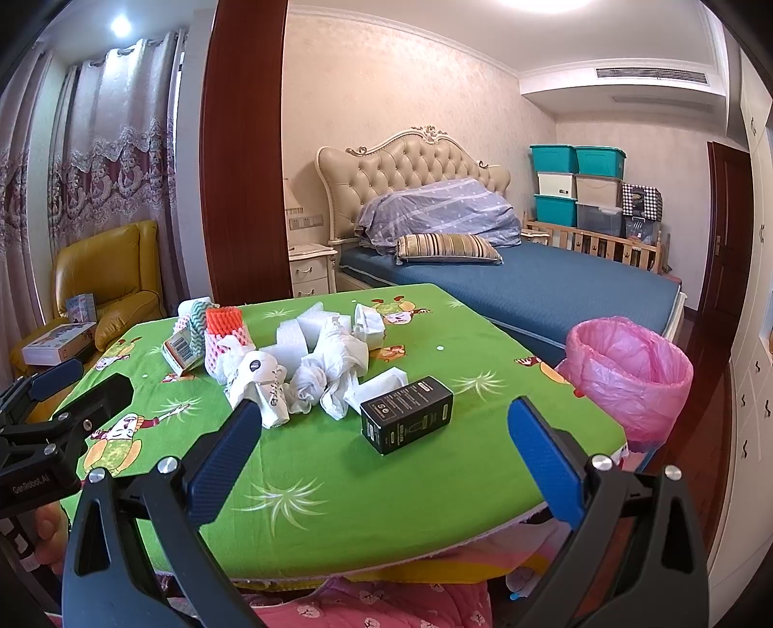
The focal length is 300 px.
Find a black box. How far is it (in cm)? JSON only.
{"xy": [407, 414], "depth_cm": 25.9}
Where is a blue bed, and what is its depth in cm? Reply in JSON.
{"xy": [522, 285], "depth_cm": 115.3}
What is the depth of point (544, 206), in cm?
306.7
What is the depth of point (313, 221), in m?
2.116
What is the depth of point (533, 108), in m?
2.910
